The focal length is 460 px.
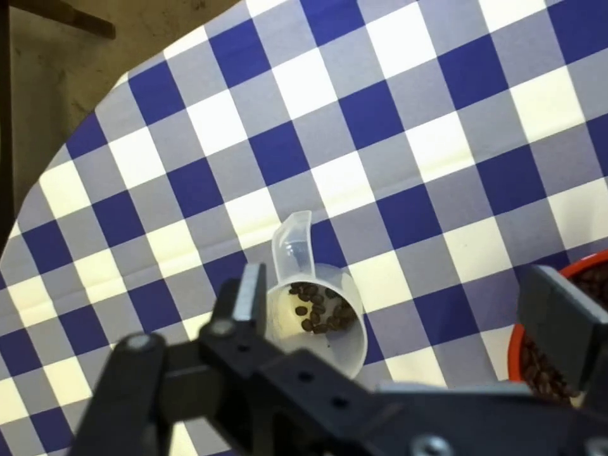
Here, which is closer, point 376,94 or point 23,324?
point 376,94

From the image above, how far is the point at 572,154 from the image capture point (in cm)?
34.7

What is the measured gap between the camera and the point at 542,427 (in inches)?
3.41

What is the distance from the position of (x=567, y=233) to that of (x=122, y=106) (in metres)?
0.380

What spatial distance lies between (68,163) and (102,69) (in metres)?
0.958

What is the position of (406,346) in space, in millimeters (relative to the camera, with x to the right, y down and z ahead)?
(86, 100, 393)

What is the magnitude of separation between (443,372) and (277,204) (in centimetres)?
19.9

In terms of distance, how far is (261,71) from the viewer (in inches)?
14.97

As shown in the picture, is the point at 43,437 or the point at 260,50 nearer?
the point at 260,50

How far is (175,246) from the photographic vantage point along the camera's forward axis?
0.420 metres

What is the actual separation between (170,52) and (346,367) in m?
0.299

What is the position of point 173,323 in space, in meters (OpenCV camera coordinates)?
(-0.122, 0.089, 0.432)

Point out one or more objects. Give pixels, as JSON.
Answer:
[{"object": "clear jug", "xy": [329, 349]}]

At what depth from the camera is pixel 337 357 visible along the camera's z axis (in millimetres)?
388

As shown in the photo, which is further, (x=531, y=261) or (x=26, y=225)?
(x=26, y=225)

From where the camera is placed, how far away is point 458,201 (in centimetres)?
36.7

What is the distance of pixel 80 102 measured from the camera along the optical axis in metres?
1.280

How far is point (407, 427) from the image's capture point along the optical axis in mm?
77
